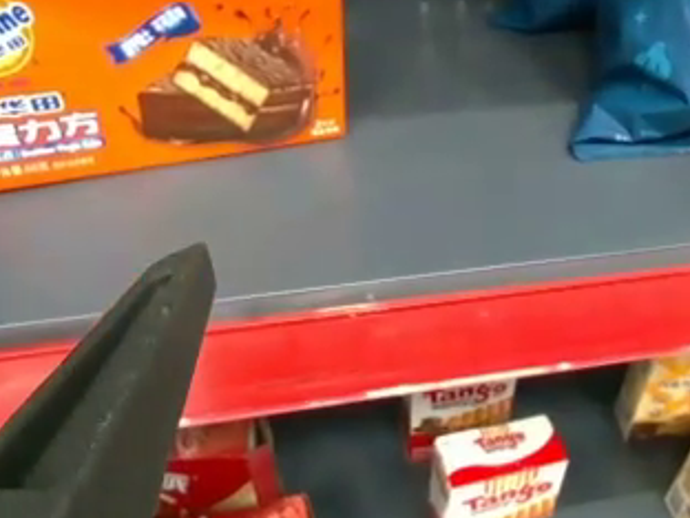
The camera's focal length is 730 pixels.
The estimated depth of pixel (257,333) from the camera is 28.7 centimetres.
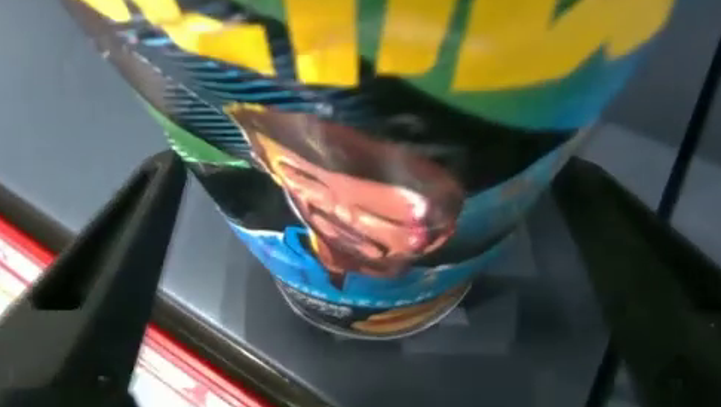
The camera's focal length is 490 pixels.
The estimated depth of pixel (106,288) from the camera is 7.8 centimetres.
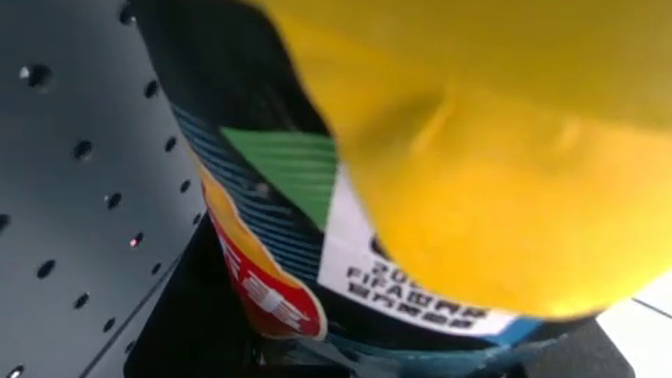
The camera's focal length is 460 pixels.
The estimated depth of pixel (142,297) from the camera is 16.8 centimetres.
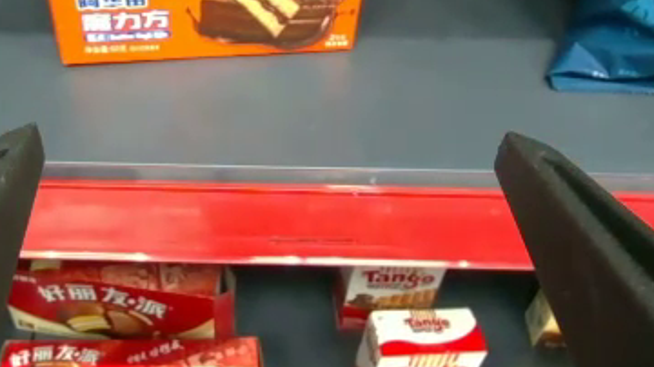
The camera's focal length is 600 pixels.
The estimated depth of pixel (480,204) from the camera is 30.1 centimetres.
